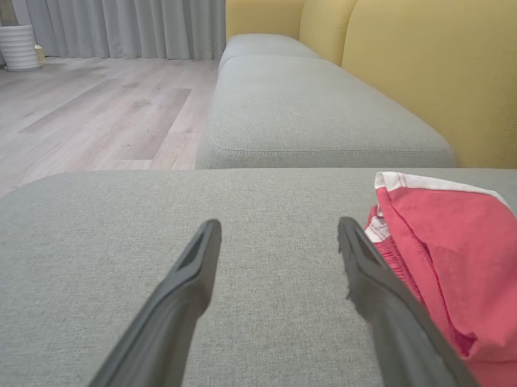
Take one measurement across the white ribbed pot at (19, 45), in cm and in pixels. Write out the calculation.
Physical size ≈ 28.2 cm
Endpoints: (0, 50), (34, 43)
Size in pixels = √((34 - 0)² + (50 - 43)²) = 35 px
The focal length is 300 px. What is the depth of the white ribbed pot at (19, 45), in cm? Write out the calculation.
Depth = focal length × physical size / size in pixels = 300 × 28.2 / 35 = 241.7 cm
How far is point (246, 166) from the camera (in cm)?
57.2
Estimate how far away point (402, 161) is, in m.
0.605
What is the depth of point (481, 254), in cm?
20.0
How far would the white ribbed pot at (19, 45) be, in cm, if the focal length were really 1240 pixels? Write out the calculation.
Depth = focal length × physical size / size in pixels = 1240 × 28.2 / 35 = 999.1 cm
